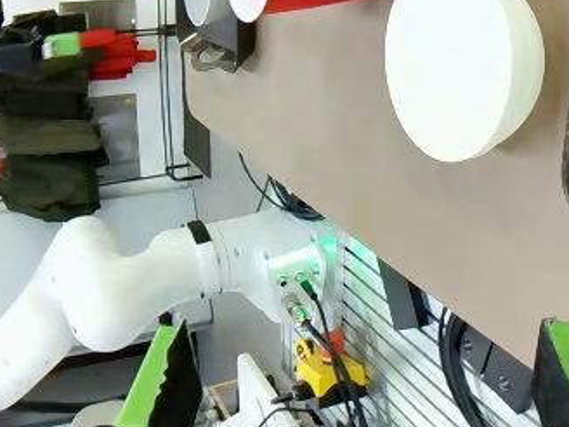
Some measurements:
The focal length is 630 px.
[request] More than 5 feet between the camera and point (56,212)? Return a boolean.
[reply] True
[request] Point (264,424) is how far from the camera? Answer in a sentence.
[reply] It's 3.9 feet away.
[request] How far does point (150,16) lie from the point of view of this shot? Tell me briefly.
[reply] 12.5 feet.
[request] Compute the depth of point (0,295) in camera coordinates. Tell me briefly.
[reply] Looks like 13.5 feet.
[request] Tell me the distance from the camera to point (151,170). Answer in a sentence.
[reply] It's 13.6 feet away.
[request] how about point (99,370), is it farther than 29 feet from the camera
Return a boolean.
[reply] False
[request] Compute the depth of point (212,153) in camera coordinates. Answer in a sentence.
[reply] Its depth is about 13.8 feet.
